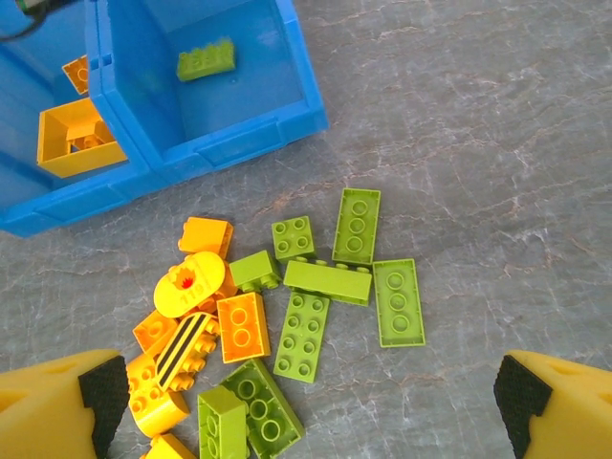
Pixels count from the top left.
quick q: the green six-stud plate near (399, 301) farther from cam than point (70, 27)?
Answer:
no
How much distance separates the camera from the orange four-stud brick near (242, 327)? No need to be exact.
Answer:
288 mm
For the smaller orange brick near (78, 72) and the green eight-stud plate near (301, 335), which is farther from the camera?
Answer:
the smaller orange brick
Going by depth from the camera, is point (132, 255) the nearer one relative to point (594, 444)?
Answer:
no
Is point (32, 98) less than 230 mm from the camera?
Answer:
no
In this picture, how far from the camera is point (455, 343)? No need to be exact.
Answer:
273 mm
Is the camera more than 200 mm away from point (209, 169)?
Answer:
yes
